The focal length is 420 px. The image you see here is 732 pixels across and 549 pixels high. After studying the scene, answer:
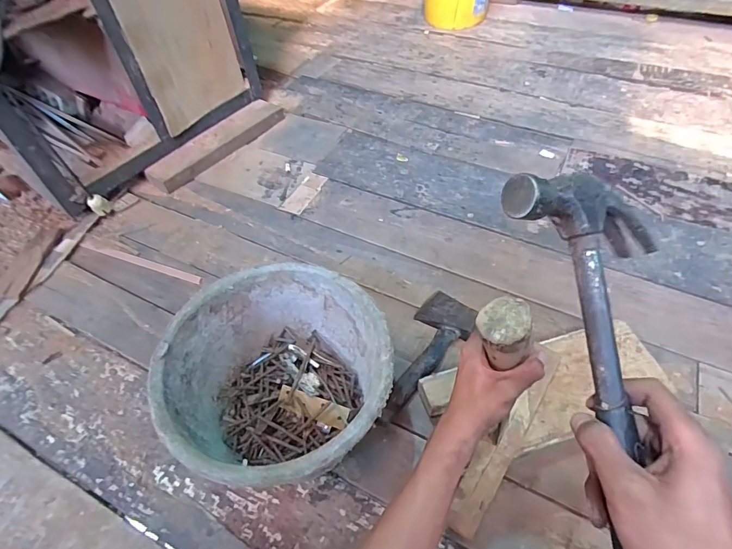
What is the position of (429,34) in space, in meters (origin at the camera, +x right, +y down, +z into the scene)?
(0.225, -0.845, 1.494)

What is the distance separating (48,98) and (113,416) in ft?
2.809

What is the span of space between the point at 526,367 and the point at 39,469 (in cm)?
69.8

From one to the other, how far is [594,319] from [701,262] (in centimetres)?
73.4

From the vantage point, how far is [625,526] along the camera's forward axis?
22.2cm

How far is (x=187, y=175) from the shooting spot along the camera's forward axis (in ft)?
3.360

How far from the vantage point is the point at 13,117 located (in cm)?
72.5

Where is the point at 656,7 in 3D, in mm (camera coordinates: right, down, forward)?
(966, -887, 1410)

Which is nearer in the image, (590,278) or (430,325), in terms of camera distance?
(590,278)

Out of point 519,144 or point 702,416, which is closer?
point 702,416

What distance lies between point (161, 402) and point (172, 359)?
2.58 inches

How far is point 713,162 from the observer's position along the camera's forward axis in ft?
3.288

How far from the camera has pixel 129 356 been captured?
2.441ft

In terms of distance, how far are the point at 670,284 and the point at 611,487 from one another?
71.7 centimetres

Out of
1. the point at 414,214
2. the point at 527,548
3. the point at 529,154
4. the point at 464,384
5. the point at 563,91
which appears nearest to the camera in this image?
the point at 464,384

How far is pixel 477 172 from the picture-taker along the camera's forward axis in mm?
1002

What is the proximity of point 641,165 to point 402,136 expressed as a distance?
0.576 m

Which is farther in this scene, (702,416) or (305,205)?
(305,205)

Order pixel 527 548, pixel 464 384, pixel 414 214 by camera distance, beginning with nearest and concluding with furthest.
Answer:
pixel 464 384 < pixel 527 548 < pixel 414 214

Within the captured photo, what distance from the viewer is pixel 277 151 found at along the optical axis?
42.71 inches

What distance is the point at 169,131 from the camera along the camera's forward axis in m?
0.982

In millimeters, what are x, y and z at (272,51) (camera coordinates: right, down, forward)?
(-316, -753, 1430)

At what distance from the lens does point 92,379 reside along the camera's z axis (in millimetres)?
715
